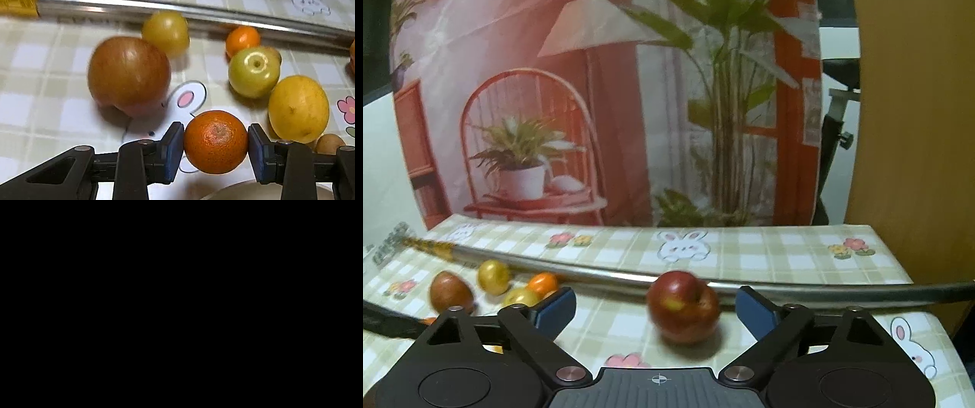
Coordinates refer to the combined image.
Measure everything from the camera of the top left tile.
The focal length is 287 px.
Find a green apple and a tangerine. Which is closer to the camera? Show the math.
Green apple: at (253, 72), depth ≈ 24.7 cm
Tangerine: at (216, 142), depth ≈ 13.5 cm
Depths: 13.5 < 24.7
Closer to the camera: tangerine
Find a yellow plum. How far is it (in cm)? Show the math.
Pixel: (166, 33)
Edge pixels: (150, 17), (188, 46)
Size in the image = √((188 - 150)² + (46 - 17)²) = 48 px
Real size ≈ 4.5 cm
Depth = focal length × real size / size in the image = 287 × 4.5 / 48 = 26.9 cm
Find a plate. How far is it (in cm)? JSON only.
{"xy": [250, 196], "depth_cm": 18.2}
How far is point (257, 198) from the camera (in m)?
0.184
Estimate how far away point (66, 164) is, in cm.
8.5
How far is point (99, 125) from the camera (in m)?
0.214
